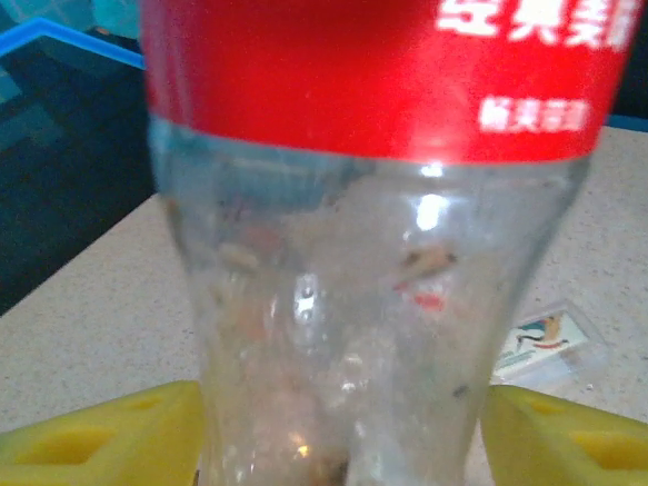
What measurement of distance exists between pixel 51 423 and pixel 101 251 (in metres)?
0.60

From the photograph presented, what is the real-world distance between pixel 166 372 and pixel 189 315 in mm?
68

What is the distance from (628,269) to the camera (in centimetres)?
39.5

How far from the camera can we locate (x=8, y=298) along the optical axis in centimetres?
56.5

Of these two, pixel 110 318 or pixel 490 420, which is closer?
pixel 490 420

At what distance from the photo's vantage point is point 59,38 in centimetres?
52.2

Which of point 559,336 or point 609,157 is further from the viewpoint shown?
point 609,157

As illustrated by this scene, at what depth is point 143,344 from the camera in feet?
1.56

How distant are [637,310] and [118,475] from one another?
43.1 centimetres

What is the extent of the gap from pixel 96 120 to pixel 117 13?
0.740 ft

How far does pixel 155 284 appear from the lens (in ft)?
1.77

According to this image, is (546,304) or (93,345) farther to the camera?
(93,345)

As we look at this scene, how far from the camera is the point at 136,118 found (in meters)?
0.62

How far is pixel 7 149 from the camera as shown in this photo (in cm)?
51.8

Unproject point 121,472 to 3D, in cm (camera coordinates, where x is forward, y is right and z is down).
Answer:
(6.2, -2.9, 3.3)

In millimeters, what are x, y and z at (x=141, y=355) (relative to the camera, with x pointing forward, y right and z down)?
(467, -196, 121)

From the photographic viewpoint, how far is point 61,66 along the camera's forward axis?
53.3 cm

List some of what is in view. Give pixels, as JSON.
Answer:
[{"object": "clear waist", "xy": [358, 316]}]
